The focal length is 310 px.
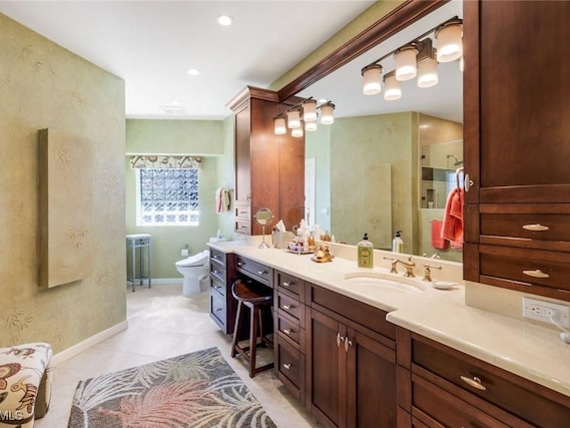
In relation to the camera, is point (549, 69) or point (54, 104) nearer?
point (549, 69)

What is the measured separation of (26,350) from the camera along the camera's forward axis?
1824 mm

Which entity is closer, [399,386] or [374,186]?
[399,386]

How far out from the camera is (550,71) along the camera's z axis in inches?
41.1

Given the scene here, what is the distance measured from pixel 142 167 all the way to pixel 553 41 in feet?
16.7

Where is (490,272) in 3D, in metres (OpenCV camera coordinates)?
(0.78, 0.22, 1.21)

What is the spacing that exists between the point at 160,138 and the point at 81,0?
9.12ft

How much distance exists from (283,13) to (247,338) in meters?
2.67

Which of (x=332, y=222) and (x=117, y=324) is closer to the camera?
(x=332, y=222)

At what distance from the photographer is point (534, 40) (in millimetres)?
1078

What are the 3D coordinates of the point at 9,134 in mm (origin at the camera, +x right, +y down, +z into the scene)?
(-1985, -570, 2172)

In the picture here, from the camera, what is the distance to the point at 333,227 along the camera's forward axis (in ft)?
8.54

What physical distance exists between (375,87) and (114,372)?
283 cm

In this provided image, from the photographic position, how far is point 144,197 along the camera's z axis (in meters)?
5.15

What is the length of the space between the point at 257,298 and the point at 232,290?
1.20 feet

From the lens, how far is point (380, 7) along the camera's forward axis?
6.55ft

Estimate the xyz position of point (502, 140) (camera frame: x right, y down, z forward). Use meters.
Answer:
(0.79, -0.27, 1.16)

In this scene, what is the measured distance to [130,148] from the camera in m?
4.61

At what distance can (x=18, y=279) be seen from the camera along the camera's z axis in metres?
2.25

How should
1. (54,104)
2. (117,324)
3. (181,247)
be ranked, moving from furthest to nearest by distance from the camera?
1. (181,247)
2. (117,324)
3. (54,104)

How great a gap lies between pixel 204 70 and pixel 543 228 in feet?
9.59

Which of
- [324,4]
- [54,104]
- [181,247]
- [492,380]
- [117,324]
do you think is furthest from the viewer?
[181,247]

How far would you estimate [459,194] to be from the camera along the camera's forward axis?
1660mm
